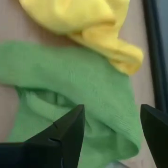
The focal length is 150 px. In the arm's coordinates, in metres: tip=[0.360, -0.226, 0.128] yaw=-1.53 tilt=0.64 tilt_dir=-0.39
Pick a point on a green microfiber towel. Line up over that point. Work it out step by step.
Green microfiber towel: at (74, 84)
Going straight down, the gripper lands at: (87, 113)
Offset right in the picture ≈ -0.018 m
Offset up in the picture ≈ 0.036 m
Picture right, in the arm's axes = (cos(yaw), sin(yaw)) = (cos(-1.53), sin(-1.53)) = (0.041, -0.999)
Picture up, in the arm's axes = (-sin(yaw), cos(yaw)) = (0.999, 0.041)
Move = offset right × picture right + offset up × picture up = -0.018 × (0.041, -0.999) + 0.036 × (0.999, 0.041) = (0.035, 0.019) m
Target = tip + move = (0.360, -0.226) + (0.035, 0.019) = (0.395, -0.207) m
Length of the move = √(0.035² + 0.019²) = 0.040 m
Already lined up (within 0.02 m)? 0.040 ≥ 0.02, so no
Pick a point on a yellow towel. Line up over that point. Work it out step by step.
Yellow towel: at (88, 23)
Going straight down, the gripper lands at: (87, 113)
Offset right in the picture ≈ -0.008 m
Offset up in the picture ≈ 0.104 m
Picture right, in the arm's axes = (cos(yaw), sin(yaw)) = (cos(-1.53), sin(-1.53)) = (0.041, -0.999)
Picture up, in the arm's axes = (-sin(yaw), cos(yaw)) = (0.999, 0.041)
Move = offset right × picture right + offset up × picture up = -0.008 × (0.041, -0.999) + 0.104 × (0.999, 0.041) = (0.104, 0.012) m
Target = tip + move = (0.360, -0.226) + (0.104, 0.012) = (0.464, -0.214) m
Length of the move = √(0.104² + 0.012²) = 0.105 m
Already lined up (within 0.02 m)? 0.105 ≥ 0.02, so no
